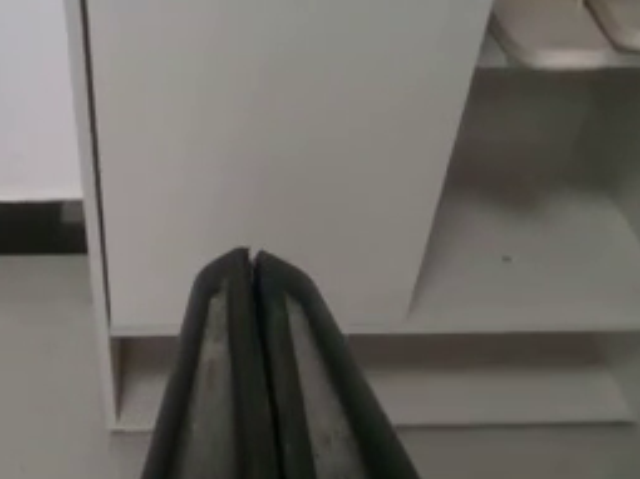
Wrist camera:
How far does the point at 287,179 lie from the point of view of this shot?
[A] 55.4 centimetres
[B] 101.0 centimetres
A
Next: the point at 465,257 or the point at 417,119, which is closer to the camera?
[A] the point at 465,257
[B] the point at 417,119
B
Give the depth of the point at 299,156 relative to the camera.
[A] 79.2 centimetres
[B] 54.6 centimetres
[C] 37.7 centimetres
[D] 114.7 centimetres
B
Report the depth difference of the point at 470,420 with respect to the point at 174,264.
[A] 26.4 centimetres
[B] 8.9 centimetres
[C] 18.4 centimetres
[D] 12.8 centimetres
C
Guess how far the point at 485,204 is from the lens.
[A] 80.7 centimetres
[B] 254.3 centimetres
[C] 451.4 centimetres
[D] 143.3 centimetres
A
